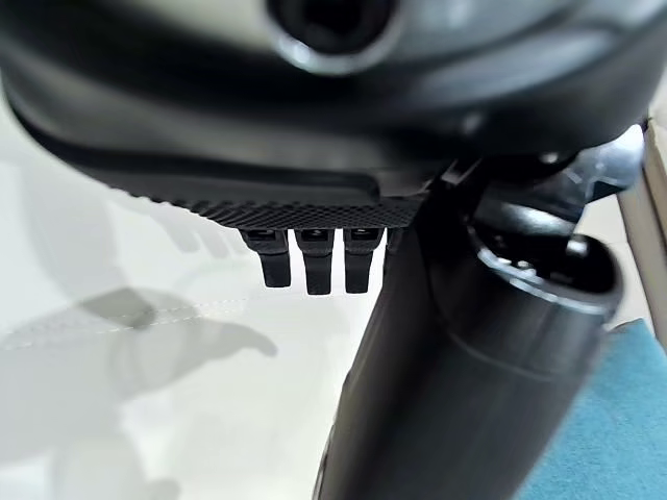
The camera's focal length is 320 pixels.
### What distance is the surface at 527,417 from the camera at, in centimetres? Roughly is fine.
7 centimetres

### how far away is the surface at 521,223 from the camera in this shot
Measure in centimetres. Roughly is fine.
6 centimetres

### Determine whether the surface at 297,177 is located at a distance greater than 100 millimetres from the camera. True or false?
false

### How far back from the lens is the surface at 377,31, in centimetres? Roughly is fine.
5 centimetres

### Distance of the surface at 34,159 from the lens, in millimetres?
204 millimetres

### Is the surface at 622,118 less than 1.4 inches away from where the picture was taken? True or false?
false

